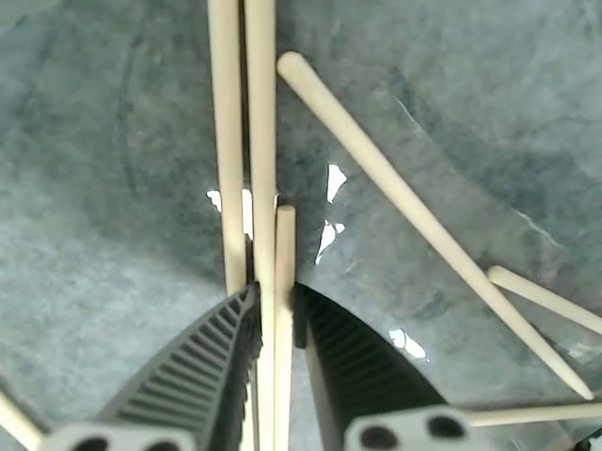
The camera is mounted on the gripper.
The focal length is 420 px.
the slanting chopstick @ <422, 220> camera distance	12.1 cm
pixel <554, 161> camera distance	11.9 cm
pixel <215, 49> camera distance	8.6 cm
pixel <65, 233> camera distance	10.3 cm
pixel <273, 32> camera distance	8.6 cm
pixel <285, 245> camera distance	11.3 cm
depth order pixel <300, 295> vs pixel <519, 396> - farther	pixel <519, 396>
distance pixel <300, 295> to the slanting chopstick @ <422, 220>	4.1 cm
